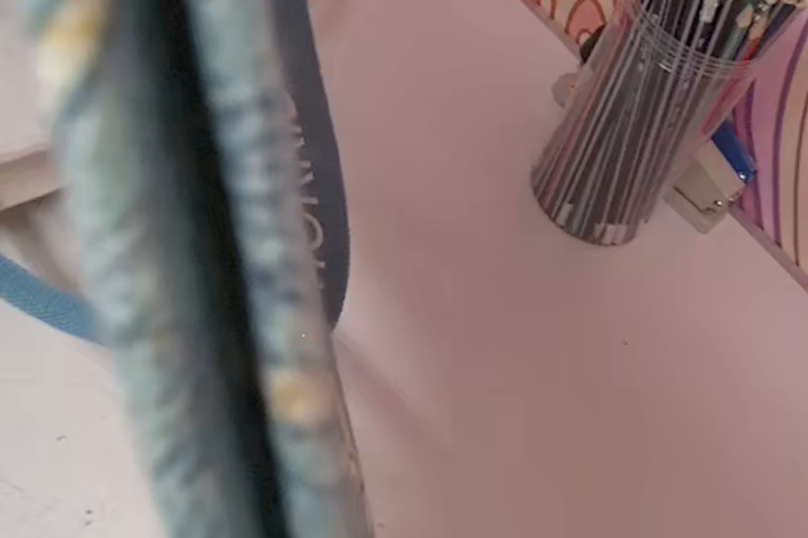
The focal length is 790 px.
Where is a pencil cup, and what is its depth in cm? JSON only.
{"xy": [653, 95], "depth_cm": 44.1}
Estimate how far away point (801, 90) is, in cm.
54.4
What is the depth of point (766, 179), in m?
0.58
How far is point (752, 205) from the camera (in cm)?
58.9
